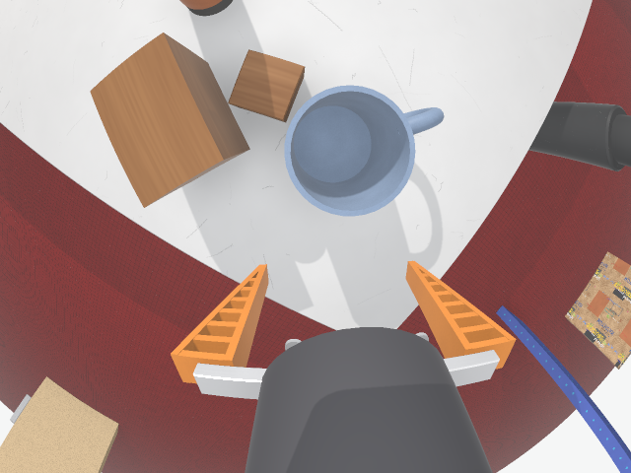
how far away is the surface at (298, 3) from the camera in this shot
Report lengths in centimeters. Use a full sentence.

The camera is separated from the surface at (298, 3) by 16.5 centimeters.

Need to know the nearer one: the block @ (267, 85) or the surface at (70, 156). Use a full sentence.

When the block @ (267, 85) and the surface at (70, 156) are compared by distance to the camera, the closer is the block @ (267, 85).

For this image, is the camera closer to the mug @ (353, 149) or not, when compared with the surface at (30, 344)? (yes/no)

yes

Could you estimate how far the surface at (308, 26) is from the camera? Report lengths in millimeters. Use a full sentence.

Seen from the camera, the surface at (308, 26) lies at a depth of 173 millimeters.

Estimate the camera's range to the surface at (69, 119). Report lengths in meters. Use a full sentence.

The distance between the lens and the surface at (69, 119) is 0.178 meters.

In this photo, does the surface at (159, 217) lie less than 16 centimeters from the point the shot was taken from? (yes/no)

no

